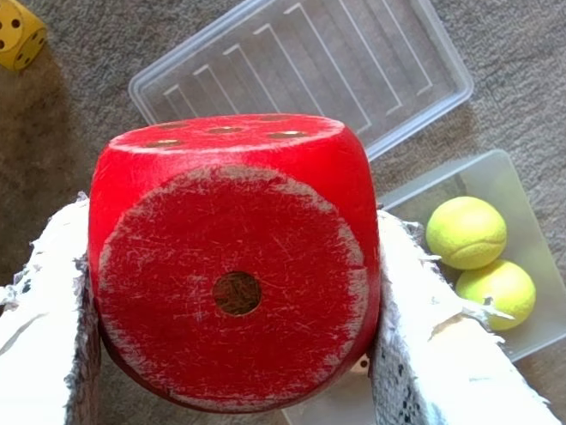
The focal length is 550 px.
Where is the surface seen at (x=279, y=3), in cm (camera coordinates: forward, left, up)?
(52.2, 0.5, 18.8)

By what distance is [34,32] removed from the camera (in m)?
0.45

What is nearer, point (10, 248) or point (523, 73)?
point (10, 248)

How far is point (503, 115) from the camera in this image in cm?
57.3

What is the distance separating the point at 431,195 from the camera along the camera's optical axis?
547mm

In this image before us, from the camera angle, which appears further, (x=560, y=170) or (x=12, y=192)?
(x=560, y=170)

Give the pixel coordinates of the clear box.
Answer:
(519, 229)

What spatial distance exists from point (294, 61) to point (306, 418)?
0.34m

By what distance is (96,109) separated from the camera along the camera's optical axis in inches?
19.95

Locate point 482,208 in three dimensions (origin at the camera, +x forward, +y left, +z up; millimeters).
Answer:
(518, -169, 2)

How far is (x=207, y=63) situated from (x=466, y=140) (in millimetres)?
256

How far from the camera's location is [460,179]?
1.677ft

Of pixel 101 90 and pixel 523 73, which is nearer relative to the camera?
pixel 101 90

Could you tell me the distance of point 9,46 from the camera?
17.42 inches

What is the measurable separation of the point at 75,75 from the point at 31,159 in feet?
0.29

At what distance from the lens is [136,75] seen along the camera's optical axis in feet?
1.65

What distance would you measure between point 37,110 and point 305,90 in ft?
0.83

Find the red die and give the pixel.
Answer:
(231, 266)

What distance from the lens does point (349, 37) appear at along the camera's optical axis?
535mm
